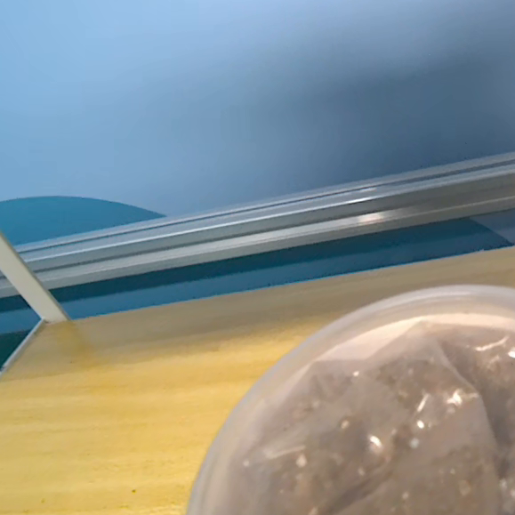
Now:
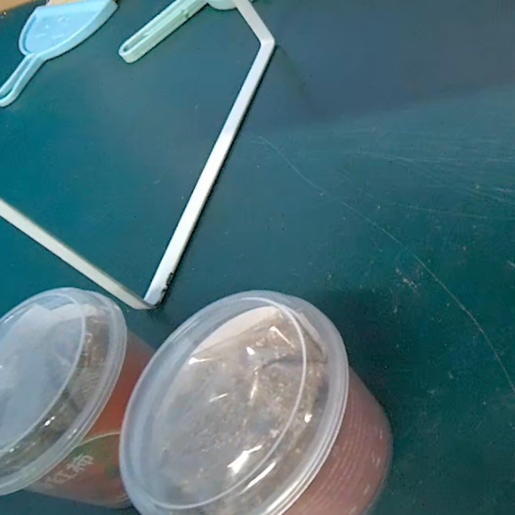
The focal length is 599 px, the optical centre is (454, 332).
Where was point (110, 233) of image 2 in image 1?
out of view
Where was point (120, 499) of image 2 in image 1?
out of view
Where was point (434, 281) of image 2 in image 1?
out of view
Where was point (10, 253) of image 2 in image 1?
out of view
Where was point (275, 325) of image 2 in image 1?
out of view
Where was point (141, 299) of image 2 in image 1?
out of view
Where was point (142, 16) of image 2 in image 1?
hidden
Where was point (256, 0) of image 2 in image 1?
hidden
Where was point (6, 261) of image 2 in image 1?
out of view
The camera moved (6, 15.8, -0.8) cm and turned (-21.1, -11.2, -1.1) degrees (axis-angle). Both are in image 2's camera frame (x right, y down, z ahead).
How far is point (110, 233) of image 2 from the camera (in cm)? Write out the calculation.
In image 1: out of view, so can't triangulate
Depth ≈ 39.2 cm
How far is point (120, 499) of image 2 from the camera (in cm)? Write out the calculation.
In image 1: out of view, so can't triangulate
Depth ≈ 26.3 cm
